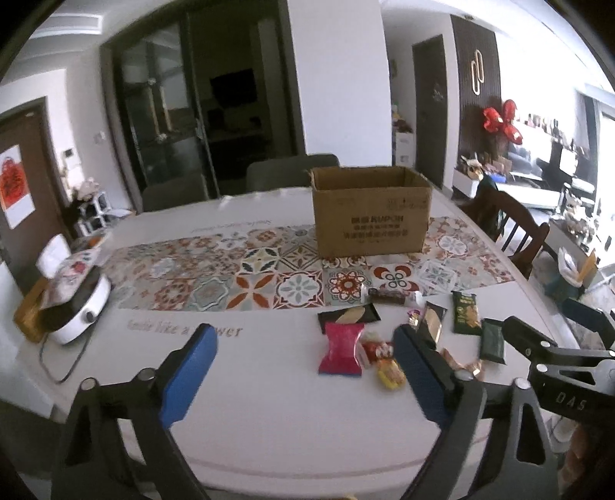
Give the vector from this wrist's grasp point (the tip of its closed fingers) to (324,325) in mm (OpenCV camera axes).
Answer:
(29, 61, 214)

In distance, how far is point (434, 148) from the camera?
2565 mm

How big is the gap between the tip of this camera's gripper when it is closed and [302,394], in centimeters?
18.9

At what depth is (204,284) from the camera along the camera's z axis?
458mm

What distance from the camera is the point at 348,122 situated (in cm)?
131.4

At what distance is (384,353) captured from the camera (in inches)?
11.06

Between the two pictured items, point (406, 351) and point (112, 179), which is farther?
point (112, 179)

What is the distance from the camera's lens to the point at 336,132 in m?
1.36

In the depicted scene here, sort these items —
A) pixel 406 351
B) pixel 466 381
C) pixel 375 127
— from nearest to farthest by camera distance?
1. pixel 466 381
2. pixel 406 351
3. pixel 375 127

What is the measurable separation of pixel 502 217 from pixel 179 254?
1.12 metres

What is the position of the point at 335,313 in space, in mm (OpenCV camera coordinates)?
(47, 79, 358)

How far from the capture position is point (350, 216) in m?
0.42

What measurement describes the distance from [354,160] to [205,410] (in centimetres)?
158.2

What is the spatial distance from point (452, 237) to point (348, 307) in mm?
343

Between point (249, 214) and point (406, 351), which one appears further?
point (249, 214)

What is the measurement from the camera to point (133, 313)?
0.40 metres

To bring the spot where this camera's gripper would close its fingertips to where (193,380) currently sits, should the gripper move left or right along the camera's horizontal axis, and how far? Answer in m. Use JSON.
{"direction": "left", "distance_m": 0.046}

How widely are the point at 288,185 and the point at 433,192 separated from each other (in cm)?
53.4

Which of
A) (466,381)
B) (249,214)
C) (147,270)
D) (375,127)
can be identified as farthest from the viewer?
(375,127)

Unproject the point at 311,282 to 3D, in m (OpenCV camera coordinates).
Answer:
(0.012, 0.037, 0.433)

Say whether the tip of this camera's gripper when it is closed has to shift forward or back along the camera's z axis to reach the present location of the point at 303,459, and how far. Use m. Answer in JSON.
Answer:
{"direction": "forward", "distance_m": 0.064}

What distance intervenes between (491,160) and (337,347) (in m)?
2.89

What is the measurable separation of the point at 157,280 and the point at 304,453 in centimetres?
48.3

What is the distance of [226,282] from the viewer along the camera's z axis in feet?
1.51

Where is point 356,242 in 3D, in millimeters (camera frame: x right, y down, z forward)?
(102, -37, 454)

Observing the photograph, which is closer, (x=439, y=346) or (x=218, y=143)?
(x=439, y=346)

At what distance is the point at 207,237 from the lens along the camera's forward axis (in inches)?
24.39
